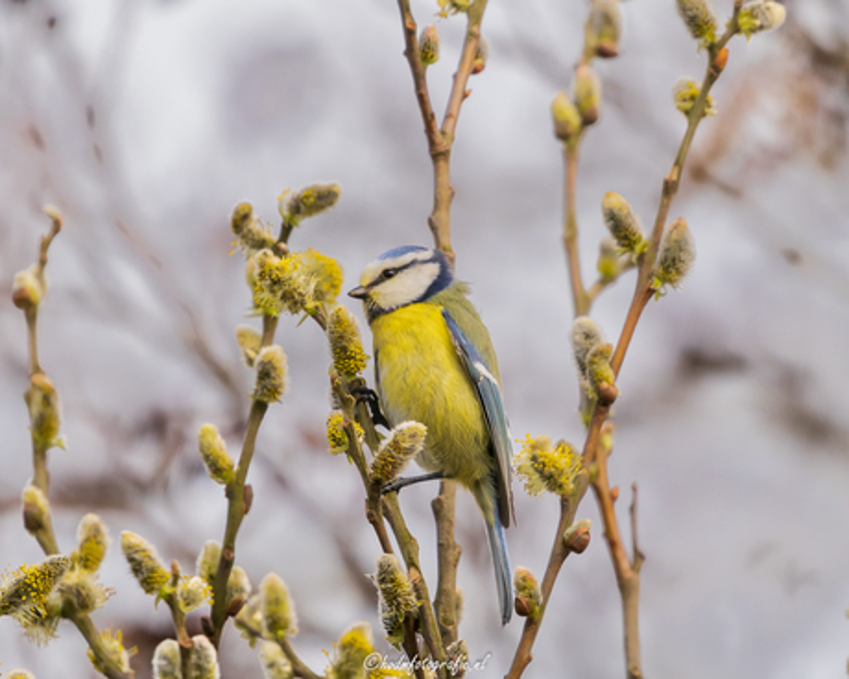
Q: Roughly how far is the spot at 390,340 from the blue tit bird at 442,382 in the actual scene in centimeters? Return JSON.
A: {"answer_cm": 2.0}
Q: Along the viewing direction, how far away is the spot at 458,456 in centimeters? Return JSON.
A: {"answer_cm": 34.9}
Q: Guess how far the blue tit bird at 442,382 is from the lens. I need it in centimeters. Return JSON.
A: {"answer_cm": 35.0}
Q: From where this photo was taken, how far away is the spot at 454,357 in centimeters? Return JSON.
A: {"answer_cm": 35.6}
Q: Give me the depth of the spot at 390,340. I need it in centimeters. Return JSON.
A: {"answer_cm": 35.6}
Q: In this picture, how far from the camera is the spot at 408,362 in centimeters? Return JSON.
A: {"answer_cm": 35.0}
